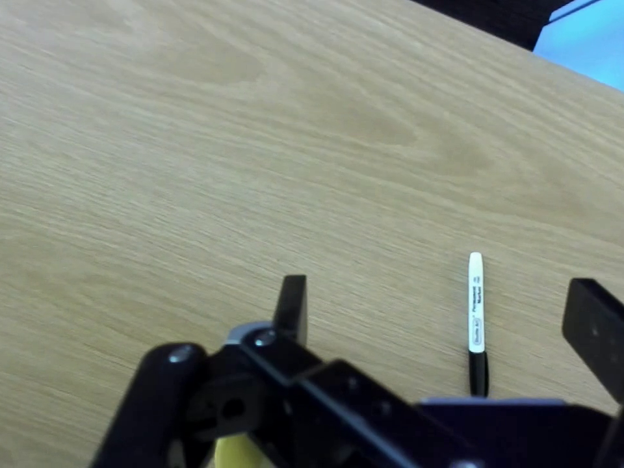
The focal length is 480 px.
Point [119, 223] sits 40.3 centimeters from the camera.
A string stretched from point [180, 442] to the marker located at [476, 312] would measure 33.3 centimeters.
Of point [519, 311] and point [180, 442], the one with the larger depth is point [519, 311].
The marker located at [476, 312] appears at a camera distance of 38.1 centimeters.
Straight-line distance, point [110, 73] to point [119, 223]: 11.6 centimeters.
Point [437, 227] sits 37.7 centimeters from the camera.
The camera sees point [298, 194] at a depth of 38.2 centimeters.
